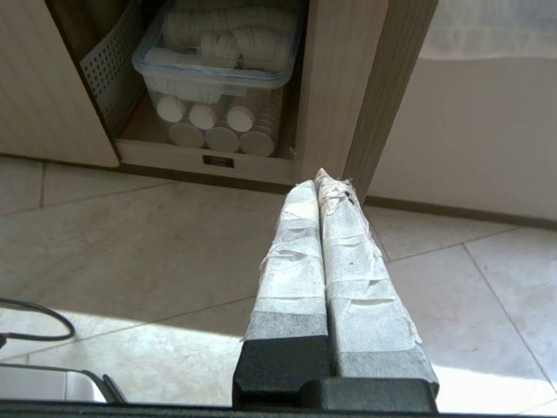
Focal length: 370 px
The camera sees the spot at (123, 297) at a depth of 29.7 in.
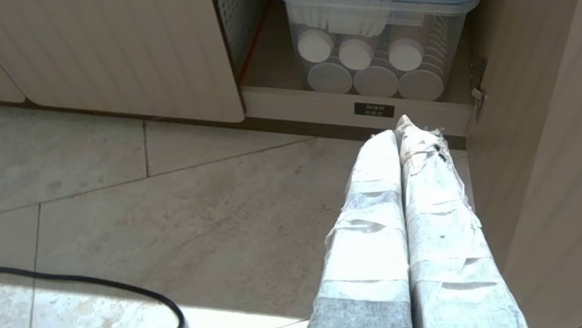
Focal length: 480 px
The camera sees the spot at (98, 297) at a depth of 31.2 in.
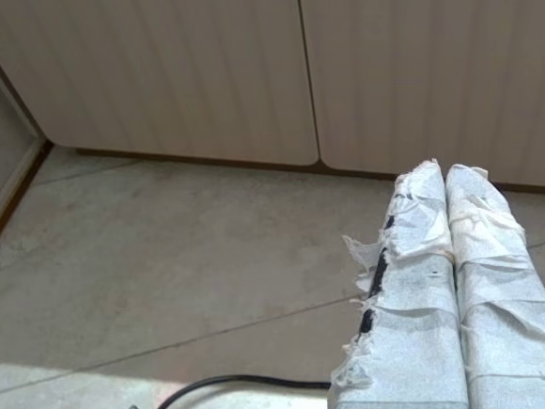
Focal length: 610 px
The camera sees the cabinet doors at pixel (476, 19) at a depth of 26.3 in.
